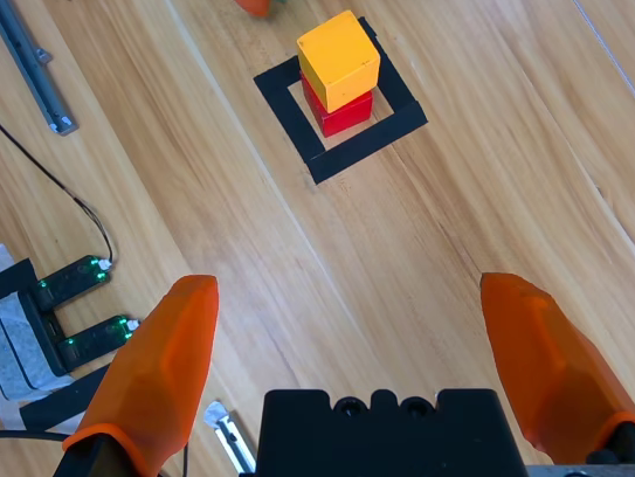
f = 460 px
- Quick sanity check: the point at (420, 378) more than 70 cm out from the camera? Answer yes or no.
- No
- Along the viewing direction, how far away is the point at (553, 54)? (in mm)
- Maybe 368 mm.
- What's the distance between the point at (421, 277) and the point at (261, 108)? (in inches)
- Around 7.3 in.
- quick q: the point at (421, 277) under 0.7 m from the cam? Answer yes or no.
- Yes
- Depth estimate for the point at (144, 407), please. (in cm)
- Looks like 9.4 cm.
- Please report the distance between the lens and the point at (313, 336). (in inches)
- I'd say 13.8 in.
